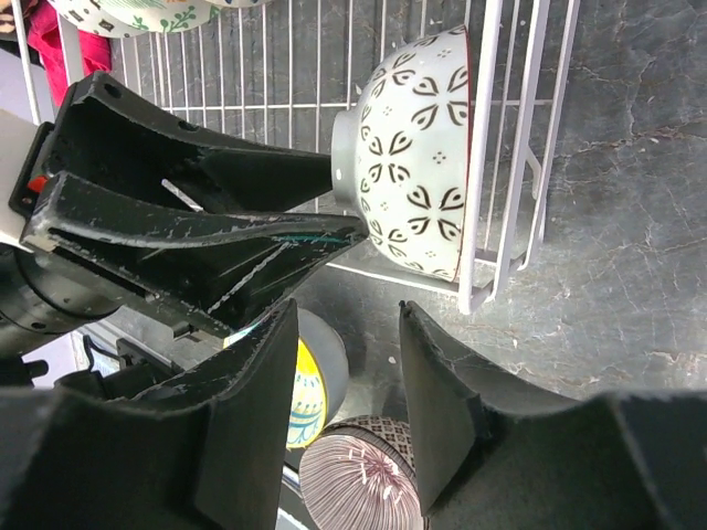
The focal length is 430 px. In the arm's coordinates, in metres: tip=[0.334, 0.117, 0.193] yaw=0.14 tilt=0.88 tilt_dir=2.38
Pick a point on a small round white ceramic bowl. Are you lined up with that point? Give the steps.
Small round white ceramic bowl: pixel (150, 16)
Where the gripper would land, going straight down: (429, 277)
Error right in the picture ≈ -0.235 m
Error up in the picture ≈ 0.153 m
Picture right, in the arm's axes = (cos(yaw), sin(yaw)) = (cos(0.14), sin(0.14)) = (0.990, 0.140)
Picture up, in the arm's axes = (-sin(yaw), cos(yaw)) = (-0.140, 0.990)
Move = error right × picture right + error up × picture up = -0.235 × (0.990, 0.140) + 0.153 × (-0.140, 0.990) = (-0.254, 0.119) m
Goal = tip + move = (0.334, 0.117) + (-0.254, 0.119) = (0.080, 0.236) m
Distance to move = √((-0.254)² + 0.119²) = 0.280 m
Lined up (within 0.02 m)? 0.280 ≥ 0.02, so no
